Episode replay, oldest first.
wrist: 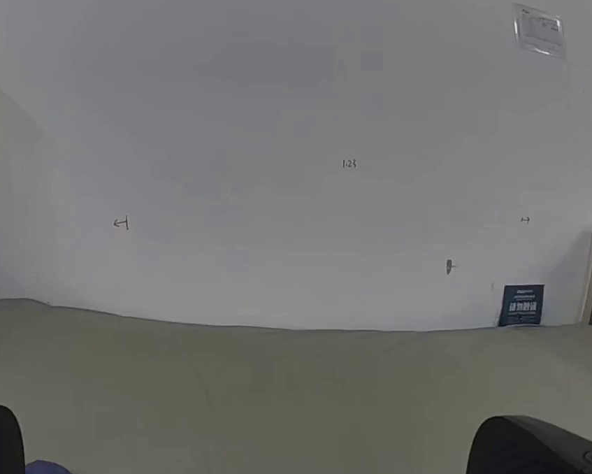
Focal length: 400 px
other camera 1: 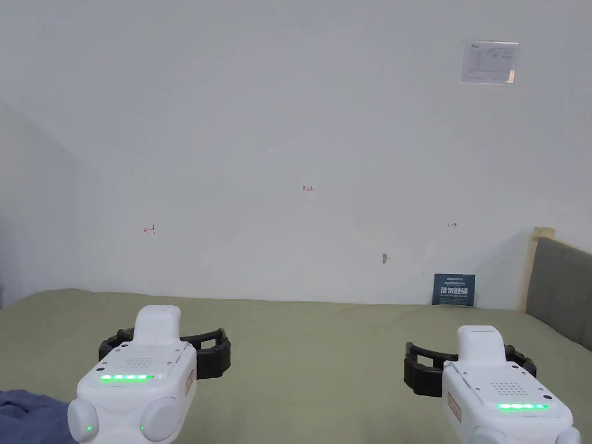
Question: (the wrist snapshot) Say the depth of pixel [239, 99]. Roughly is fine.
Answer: 1035 millimetres

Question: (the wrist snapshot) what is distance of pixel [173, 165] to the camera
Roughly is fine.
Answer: 1050 millimetres

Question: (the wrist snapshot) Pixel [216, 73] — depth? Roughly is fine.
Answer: 1017 millimetres

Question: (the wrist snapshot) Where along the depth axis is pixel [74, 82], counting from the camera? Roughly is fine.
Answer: 981 millimetres

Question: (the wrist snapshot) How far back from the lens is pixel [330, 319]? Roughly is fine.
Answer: 1152 millimetres

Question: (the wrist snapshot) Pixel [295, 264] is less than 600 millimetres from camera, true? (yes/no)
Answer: no

